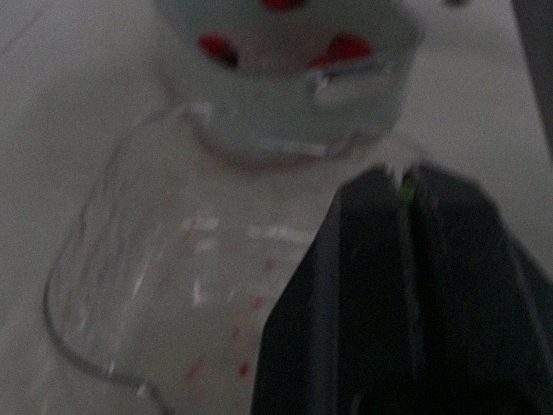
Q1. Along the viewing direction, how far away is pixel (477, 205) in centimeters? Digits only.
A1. 7.5

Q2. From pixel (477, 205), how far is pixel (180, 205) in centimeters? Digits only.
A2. 28.8

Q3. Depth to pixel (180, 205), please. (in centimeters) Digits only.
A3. 35.3

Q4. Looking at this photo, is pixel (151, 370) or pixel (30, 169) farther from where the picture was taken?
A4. pixel (30, 169)

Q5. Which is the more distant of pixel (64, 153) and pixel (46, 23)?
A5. pixel (46, 23)

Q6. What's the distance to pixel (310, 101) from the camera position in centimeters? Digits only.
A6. 34.7

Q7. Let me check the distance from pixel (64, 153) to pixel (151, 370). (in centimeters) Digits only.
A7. 15.9

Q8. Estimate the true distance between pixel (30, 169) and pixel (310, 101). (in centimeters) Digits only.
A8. 16.4

